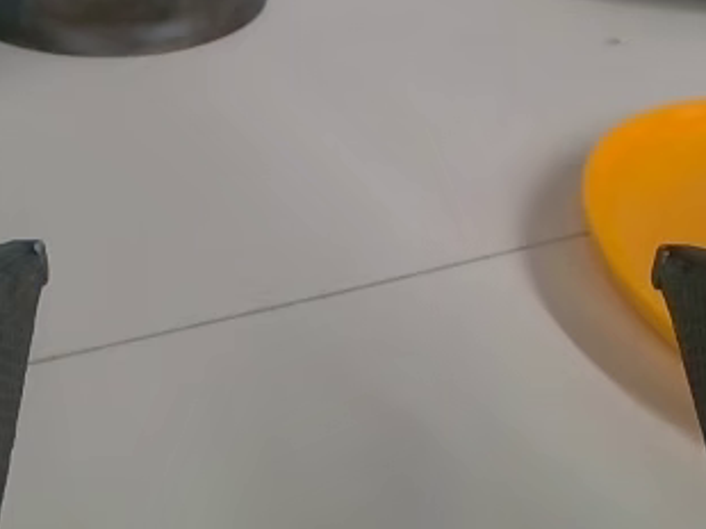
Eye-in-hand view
**Question:** please estimate depth for point (117, 39)
No need to be exact.
**Answer:** 42 cm

**Question:** With point (702, 397) as zero, what's the depth of point (128, 71)? No need to be exact.
**Answer:** 31 cm

**Question:** Tell me: point (568, 249) or point (137, 331), which is nearer the camera?
**Answer:** point (137, 331)

**Question:** Distance of point (128, 71) relative to point (568, 249)? No need to be exact.
**Answer:** 21 cm

**Question:** How far back from the lens is point (629, 407)? No need to be exact.
**Answer:** 27 cm

**Question:** Calculate the distance from point (659, 176) to point (137, 331). No need to be exact.
**Answer:** 20 cm

